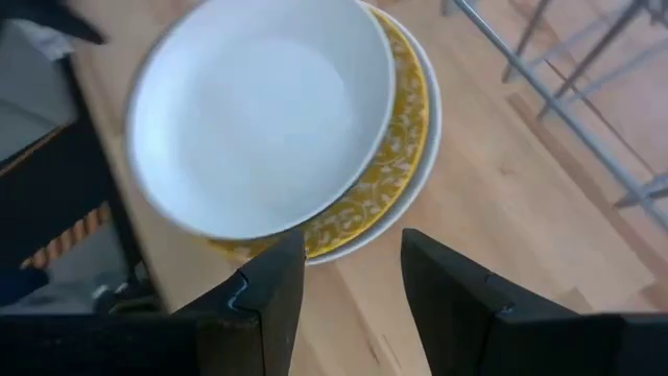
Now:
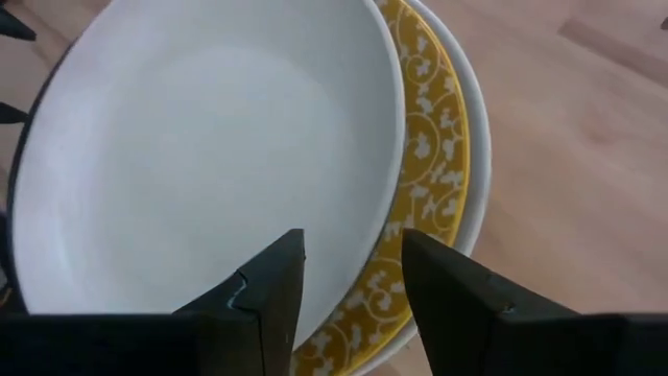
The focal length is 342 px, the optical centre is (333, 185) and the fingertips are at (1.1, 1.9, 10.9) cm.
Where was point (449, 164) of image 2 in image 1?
[406, 159]
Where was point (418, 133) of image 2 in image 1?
[396, 135]
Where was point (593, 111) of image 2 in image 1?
[505, 153]
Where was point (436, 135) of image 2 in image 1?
[405, 140]
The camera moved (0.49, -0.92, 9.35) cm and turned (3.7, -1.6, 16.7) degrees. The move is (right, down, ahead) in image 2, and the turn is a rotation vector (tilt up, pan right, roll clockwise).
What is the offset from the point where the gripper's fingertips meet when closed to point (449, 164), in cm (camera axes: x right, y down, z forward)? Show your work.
Same point in image 1: (406, 159)
Lens distortion: small
Without the rotation = (406, 159) rotated by (-3.7, 1.6, -16.7) degrees = (408, 159)
Parallax in x = 408 − 449 = -41 px
Pixels from centre = 408 − 333 = 75 px
Depth = (focal length × move right − pixels from centre × move ahead) ÷ parallax = (342 × 0.49 − 75 × 9.35) ÷ (-41) = (167.58 − 701.25) ÷ (-41) = -533.67 ÷ (-41) = 13.0 cm
Right of the camera = (x − centre x) × depth ÷ focal length = (449 − 333) × 13.0 ÷ 342 = 4.4 cm
Down from the camera = (y − centre y) × depth ÷ focal length = (164 − 185) × 13.0 ÷ 342 = -0.8 cm
Offset = (right, down, depth) − fingertips = (4.4, -0.8, 13.0) − (1.1, 1.9, 10.9) = (3.3, -2.7, 2.1) cm
Between the fingers? no
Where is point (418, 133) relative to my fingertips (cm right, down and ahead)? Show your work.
Same point in image 1: (396, 135)
Lens distortion: small
Without the rotation = (396, 135) rotated by (-3.7, 1.6, -16.7) degrees = (391, 140)
Parallax in x = 391 − 418 = -27 px
Pixels from centre = 391 − 333 = 58 px
Depth = (focal length × move right − pixels from centre × move ahead) ÷ parallax = (342 × 0.49 − 58 × 9.35) ÷ (-27) = (167.58 − 542.3) ÷ (-27) = -374.72 ÷ (-27) = 13.9 cm
Right of the camera = (x − centre x) × depth ÷ focal length = (418 − 333) × 13.9 ÷ 342 = 3.5 cm
Down from the camera = (y − centre y) × depth ÷ focal length = (133 − 185) × 13.9 ÷ 342 = -2.1 cm
Offset = (right, down, depth) − fingertips = (3.5, -2.1, 13.9) − (1.1, 1.9, 10.9) = (2.4, -4.0, 3.0) cm
Between the fingers? no
